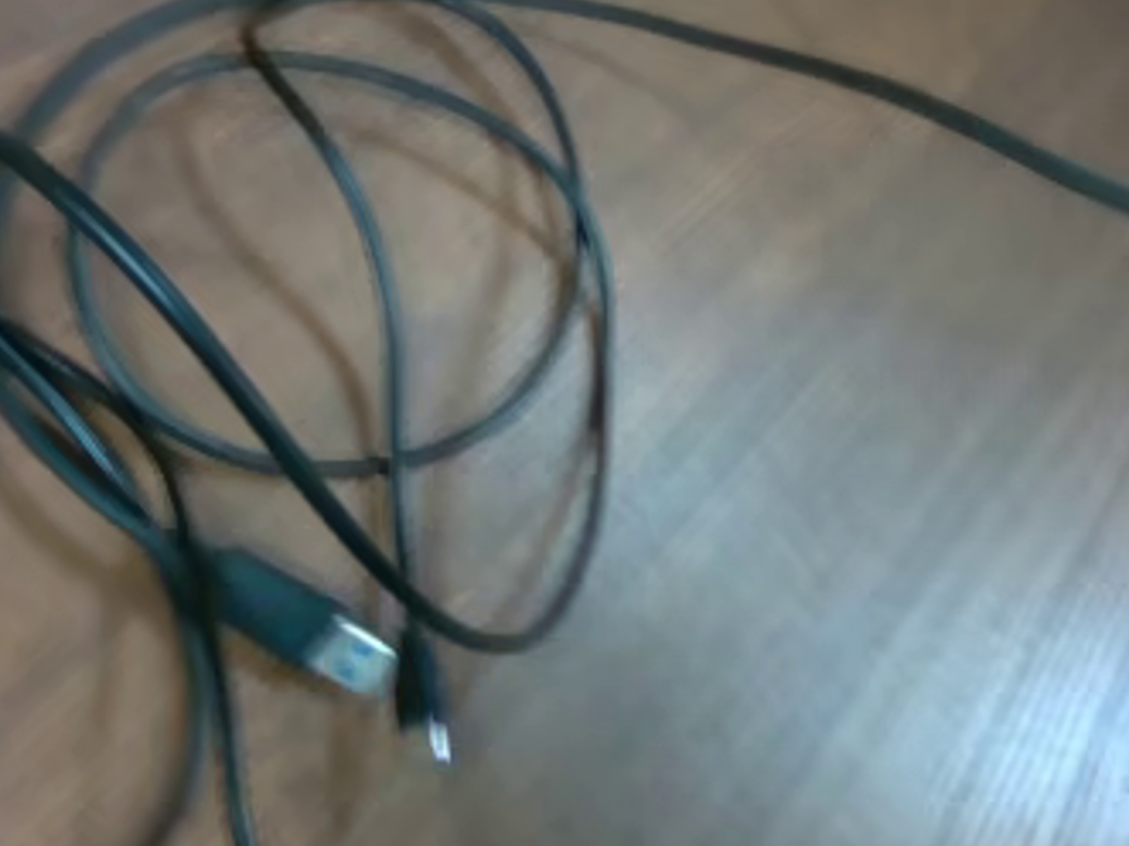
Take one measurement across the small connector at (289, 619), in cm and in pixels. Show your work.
Real size: about 3.8 cm
Edge pixels: (212, 576), (388, 674)
Size in the image = sqrt((388 - 212)^2 + (674 - 576)^2) = 201 px
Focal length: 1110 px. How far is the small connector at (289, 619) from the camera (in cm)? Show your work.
Depth = focal length * real size / size in the image = 1110 * 3.8 / 201 = 21.0 cm
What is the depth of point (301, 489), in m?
0.23
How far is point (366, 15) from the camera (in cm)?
27.6
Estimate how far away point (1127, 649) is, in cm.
34.5
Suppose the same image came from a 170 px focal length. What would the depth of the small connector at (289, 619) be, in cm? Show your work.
Depth = focal length * real size / size in the image = 170 * 3.8 / 201 = 3.2 cm
